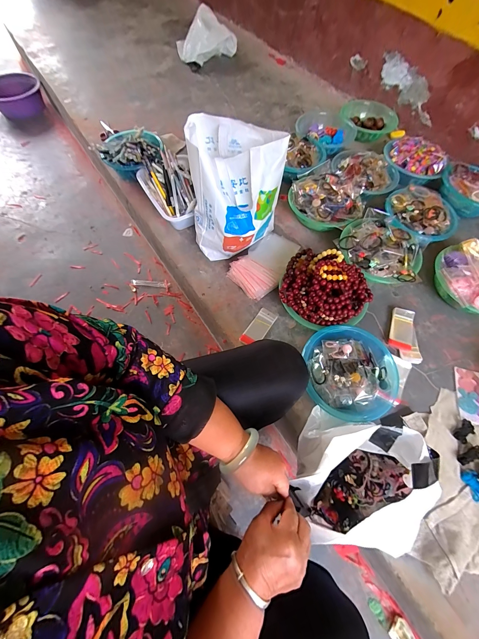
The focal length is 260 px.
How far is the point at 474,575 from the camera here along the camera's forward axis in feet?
1.72

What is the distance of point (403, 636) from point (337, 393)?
59.0 centimetres

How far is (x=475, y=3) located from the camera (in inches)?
32.17

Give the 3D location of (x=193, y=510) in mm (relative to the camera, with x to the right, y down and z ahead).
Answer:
(-59, 245, 329)

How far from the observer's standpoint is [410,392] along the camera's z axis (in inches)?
26.36

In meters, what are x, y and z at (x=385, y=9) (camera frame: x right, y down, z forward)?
(0.550, -1.164, 0.958)

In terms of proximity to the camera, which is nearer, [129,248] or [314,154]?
[314,154]

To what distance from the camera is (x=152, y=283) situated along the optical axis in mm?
1006

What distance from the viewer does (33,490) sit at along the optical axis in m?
0.16

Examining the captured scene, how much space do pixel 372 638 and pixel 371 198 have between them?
124.2cm

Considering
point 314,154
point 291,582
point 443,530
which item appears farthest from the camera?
point 314,154

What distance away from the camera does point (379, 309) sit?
2.500ft

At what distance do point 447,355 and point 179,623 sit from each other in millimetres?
817

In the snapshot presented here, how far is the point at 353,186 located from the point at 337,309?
0.47 metres

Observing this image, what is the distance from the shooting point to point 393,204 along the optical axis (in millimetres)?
841

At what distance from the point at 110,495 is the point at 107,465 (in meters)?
0.02

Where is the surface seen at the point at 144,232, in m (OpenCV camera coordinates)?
(-0.370, -0.341, 0.994)

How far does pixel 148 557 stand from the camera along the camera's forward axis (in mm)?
203

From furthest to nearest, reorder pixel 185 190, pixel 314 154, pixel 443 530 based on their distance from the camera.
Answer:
pixel 314 154 → pixel 185 190 → pixel 443 530

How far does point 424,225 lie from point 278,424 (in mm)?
751

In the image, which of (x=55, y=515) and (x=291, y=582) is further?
(x=291, y=582)

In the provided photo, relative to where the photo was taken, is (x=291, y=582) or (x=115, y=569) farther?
(x=291, y=582)

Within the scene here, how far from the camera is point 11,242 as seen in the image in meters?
1.12
